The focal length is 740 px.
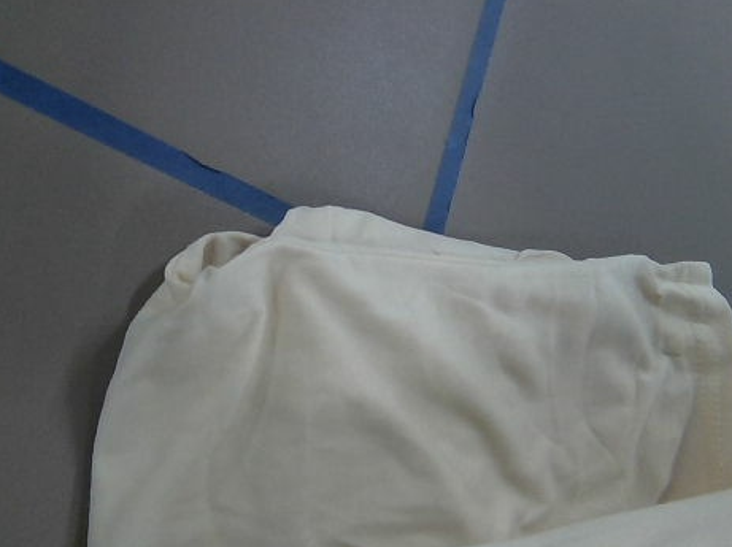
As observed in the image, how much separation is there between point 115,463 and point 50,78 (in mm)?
124

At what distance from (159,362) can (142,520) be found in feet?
0.161

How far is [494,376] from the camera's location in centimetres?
29.0

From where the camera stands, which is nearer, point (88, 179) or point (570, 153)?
point (88, 179)

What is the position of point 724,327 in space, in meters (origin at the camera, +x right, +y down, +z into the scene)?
(0.169, 0.026, 0.353)

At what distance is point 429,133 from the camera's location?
305 mm

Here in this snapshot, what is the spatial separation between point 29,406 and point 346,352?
0.336ft

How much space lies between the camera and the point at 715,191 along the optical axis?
39.0 centimetres

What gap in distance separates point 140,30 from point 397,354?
5.64 inches

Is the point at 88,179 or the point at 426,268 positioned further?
the point at 426,268

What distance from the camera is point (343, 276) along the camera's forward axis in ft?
0.847

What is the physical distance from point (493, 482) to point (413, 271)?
88mm

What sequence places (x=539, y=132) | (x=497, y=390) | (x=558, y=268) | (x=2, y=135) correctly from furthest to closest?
(x=539, y=132) > (x=558, y=268) > (x=497, y=390) > (x=2, y=135)

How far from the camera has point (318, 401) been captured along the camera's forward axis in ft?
0.815

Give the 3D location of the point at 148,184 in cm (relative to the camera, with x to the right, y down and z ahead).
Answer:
(-7.3, -3.0, 24.5)

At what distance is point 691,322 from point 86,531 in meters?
0.274

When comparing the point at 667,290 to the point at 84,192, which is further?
the point at 667,290

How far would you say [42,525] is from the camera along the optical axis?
21.7cm

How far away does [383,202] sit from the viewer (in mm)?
290

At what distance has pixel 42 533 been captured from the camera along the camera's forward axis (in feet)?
0.710

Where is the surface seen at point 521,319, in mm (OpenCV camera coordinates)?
(62, 19, 298)

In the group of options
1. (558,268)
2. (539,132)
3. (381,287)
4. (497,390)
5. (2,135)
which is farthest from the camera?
(539,132)

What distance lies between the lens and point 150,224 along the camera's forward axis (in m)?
0.244
